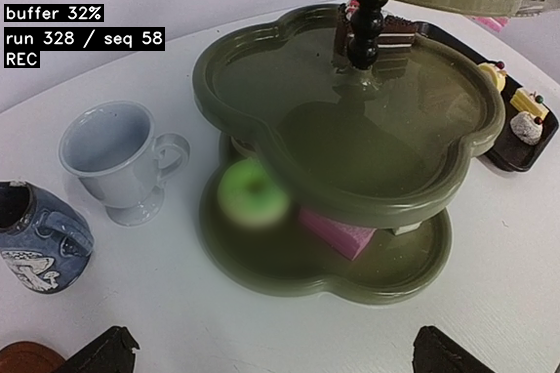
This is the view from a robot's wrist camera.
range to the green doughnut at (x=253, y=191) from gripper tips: 8.9 inches
